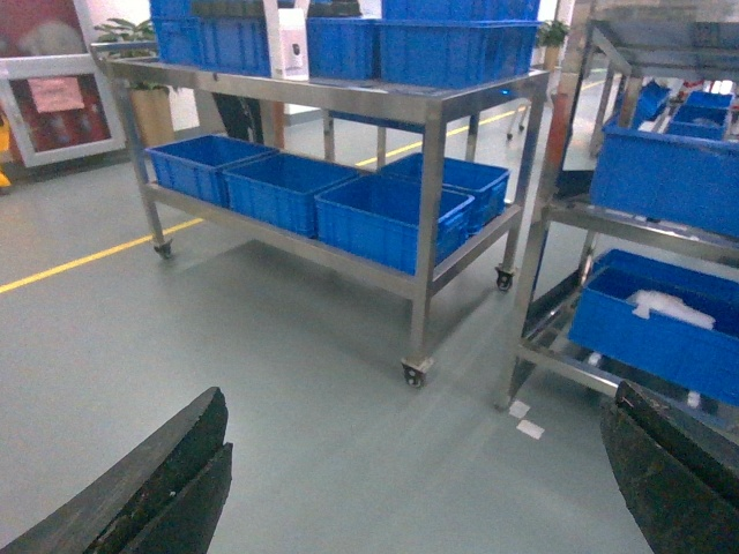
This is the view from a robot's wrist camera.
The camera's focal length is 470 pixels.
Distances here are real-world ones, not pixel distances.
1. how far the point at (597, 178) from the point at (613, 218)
0.11 m
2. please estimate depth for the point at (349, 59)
1.47 m
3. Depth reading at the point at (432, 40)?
1.31 m
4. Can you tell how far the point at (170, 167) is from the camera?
1.94 m
